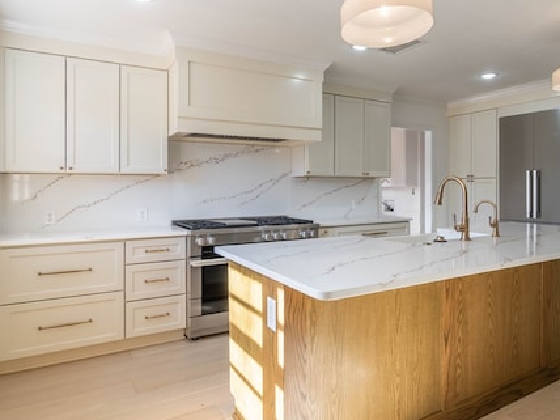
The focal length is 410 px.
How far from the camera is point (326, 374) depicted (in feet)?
5.37

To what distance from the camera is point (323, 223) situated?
4.04 metres

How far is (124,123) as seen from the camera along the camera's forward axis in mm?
3369

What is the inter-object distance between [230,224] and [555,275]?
2.38 meters

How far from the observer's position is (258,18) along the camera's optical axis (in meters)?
2.79

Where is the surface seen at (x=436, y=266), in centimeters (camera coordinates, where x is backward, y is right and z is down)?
(-165, 64, 23)

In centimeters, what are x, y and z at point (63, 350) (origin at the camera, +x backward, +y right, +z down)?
(-301, -147, 96)

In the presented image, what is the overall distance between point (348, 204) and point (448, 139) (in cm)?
185

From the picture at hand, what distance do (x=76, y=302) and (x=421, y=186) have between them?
4384mm

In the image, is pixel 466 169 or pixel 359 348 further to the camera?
pixel 466 169

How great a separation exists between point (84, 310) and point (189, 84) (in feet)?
5.97

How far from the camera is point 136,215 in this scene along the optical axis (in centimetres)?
371

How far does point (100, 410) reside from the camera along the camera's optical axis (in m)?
2.39

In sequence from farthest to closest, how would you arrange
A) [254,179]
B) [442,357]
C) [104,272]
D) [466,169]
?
[466,169], [254,179], [104,272], [442,357]

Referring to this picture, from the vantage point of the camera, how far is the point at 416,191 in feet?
21.0

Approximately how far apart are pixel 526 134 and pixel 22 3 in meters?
4.72

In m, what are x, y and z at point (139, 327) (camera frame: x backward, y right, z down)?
(-3.22, -1.04, 0.87)

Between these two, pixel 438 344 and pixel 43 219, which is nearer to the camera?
pixel 438 344

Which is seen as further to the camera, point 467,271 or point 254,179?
point 254,179

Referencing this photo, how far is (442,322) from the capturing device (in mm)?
1899

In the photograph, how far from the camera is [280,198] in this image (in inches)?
171

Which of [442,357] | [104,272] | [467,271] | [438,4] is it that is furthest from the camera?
[104,272]

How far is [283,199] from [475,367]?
2.67 m
